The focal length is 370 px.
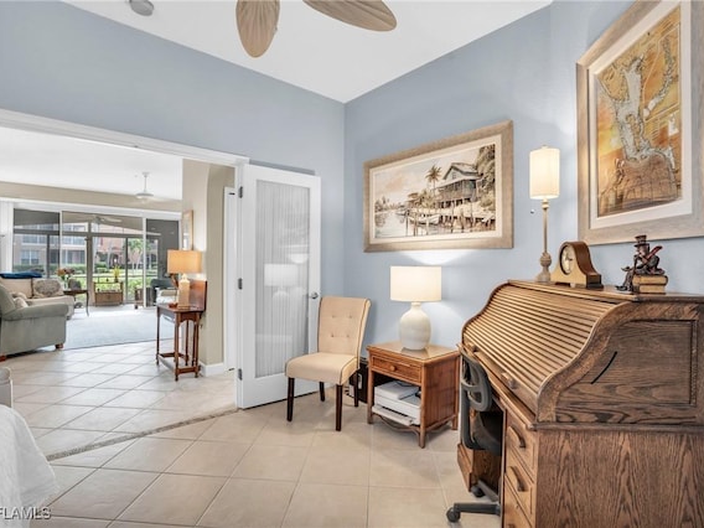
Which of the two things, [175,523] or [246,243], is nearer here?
[175,523]

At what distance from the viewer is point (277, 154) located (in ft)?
11.4

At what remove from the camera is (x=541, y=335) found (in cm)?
147

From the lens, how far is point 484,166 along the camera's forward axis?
267cm

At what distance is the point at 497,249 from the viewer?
259 centimetres

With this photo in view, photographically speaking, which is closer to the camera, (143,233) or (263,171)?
(263,171)

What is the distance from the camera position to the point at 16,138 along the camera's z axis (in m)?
4.89

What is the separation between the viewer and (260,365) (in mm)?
3337

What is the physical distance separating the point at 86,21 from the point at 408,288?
2836 millimetres

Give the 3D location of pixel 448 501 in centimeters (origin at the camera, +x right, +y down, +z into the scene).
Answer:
(52, 127, 197)

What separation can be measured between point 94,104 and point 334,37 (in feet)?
5.68

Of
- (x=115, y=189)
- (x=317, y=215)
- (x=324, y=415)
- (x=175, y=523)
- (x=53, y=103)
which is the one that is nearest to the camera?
(x=175, y=523)

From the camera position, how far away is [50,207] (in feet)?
26.9

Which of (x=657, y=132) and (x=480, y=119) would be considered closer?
(x=657, y=132)

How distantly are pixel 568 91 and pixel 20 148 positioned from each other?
6.74m

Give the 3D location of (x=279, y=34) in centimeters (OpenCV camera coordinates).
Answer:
(-53, -169, 275)

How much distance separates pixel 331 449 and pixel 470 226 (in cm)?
187

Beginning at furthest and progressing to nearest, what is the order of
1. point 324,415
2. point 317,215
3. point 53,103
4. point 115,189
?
point 115,189 > point 317,215 > point 324,415 > point 53,103

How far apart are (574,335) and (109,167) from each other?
728 centimetres

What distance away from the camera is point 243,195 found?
321 cm

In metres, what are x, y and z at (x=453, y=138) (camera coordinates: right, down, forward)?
(0.78, -0.97, 2.84)

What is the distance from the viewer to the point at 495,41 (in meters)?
2.61

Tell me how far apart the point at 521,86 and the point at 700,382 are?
2.05m
